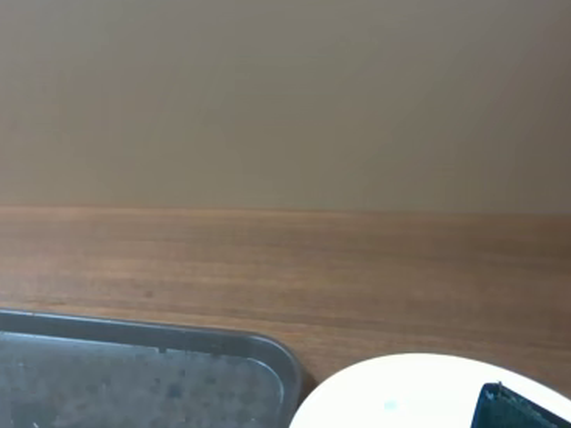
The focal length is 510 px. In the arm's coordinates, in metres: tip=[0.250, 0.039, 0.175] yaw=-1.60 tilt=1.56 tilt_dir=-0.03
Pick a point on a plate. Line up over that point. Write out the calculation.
Plate: at (420, 425)
Spot straight below the gripper: below the picture
Offset right in the picture: about 0.103 m
Offset up in the picture: about 0.158 m
Picture right, in the arm's axes = (cos(yaw), sin(yaw)) = (cos(-1.60), sin(-1.60)) = (-0.029, -1.000)
Picture up, in the arm's axes = (-sin(yaw), cos(yaw)) = (1.000, -0.029)
Move = offset right * picture right + offset up * picture up = 0.103 * (-0.029, -1.000) + 0.158 * (1.000, -0.029) = (0.155, -0.108) m
Goal = tip + move = (0.250, 0.039) + (0.155, -0.108) = (0.405, -0.069) m
Distance to move = sqrt(0.155^2 + (-0.108)^2) = 0.189 m
Already lined up (within 0.02 m)? 0.189 >= 0.02, so no
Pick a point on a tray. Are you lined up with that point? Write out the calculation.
Tray: at (81, 394)
Spot straight below the gripper: below the picture
Offset right in the picture: about -0.122 m
Offset up in the picture: about 0.203 m
Picture right, in the arm's axes = (cos(yaw), sin(yaw)) = (cos(-1.60), sin(-1.60)) = (-0.029, -1.000)
Picture up, in the arm's axes = (-sin(yaw), cos(yaw)) = (1.000, -0.029)
Move = offset right * picture right + offset up * picture up = -0.122 * (-0.029, -1.000) + 0.203 * (1.000, -0.029) = (0.207, 0.116) m
Goal = tip + move = (0.250, 0.039) + (0.207, 0.116) = (0.457, 0.155) m
Distance to move = sqrt(0.207^2 + 0.116^2) = 0.237 m
Lined up (within 0.02 m)? 0.237 >= 0.02, so no
